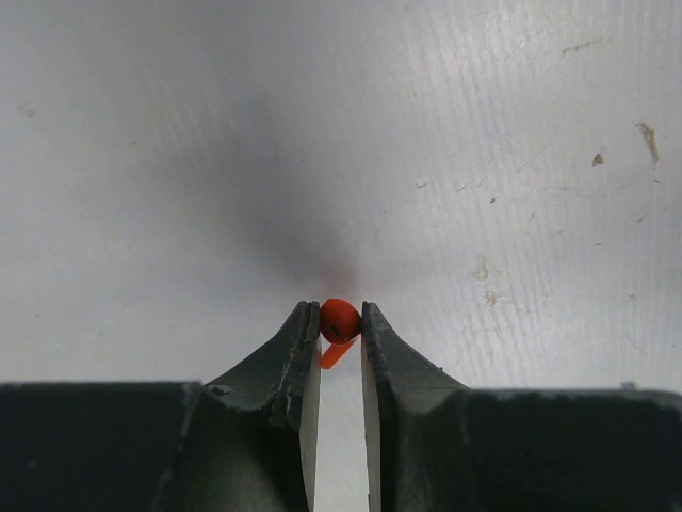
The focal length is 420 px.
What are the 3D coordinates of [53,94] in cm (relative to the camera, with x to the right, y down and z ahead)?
(-9.1, -5.2, 13.0)

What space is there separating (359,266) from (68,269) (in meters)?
0.112

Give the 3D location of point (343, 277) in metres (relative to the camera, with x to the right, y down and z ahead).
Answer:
(0.001, 0.007, 0.159)

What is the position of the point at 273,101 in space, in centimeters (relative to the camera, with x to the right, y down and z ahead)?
(-2.1, -5.0, 13.1)

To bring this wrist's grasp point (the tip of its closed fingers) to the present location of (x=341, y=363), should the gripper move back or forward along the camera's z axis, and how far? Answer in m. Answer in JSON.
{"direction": "forward", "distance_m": 0.029}

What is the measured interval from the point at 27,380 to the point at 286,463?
0.184 meters

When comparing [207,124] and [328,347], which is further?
[328,347]

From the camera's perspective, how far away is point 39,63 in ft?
0.415

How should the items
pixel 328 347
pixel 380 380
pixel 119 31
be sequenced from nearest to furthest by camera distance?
pixel 380 380 → pixel 119 31 → pixel 328 347

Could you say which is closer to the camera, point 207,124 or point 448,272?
point 207,124

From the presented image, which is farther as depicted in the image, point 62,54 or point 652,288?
point 652,288

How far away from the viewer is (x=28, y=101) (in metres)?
0.132

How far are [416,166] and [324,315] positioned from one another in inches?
2.33

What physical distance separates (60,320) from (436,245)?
0.508 ft

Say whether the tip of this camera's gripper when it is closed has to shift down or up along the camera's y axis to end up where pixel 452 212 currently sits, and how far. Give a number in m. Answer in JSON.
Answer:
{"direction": "up", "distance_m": 0.035}

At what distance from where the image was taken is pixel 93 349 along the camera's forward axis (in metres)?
0.177

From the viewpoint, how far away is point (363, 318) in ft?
0.408

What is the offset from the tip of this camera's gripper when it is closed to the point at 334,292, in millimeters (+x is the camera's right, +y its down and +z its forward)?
(-3, -5, 13)

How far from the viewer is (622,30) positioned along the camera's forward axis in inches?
4.71

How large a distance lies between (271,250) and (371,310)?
1.85 inches

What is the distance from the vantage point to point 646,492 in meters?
0.029

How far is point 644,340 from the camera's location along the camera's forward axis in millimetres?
171

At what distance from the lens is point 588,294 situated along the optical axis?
0.528 feet

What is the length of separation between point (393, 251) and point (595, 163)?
73 mm

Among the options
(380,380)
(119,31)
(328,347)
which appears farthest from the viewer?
(328,347)

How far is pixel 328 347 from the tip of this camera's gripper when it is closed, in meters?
0.017

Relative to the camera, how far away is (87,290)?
0.537 feet
